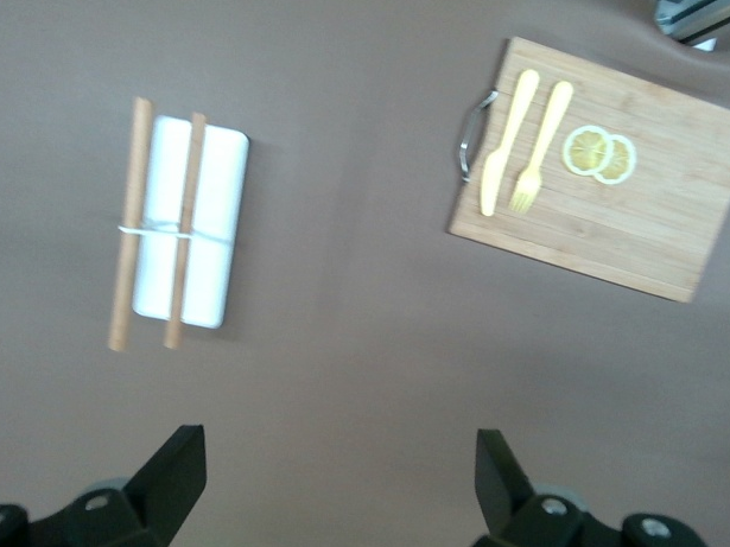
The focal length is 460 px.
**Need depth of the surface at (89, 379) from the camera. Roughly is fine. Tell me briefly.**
Looks like 587 mm.

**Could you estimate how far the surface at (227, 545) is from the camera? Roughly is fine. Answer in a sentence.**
That's 627 mm.

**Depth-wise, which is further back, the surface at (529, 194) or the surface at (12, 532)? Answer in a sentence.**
The surface at (529, 194), it's more distant.

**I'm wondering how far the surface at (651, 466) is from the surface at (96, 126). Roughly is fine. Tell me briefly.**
About 853 mm apart.

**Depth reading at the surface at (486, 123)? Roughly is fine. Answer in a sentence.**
I'd estimate 556 mm.

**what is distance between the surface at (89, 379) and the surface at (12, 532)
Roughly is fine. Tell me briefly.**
About 571 mm apart.

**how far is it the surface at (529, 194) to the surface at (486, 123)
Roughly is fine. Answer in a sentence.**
It comes to 100 mm.

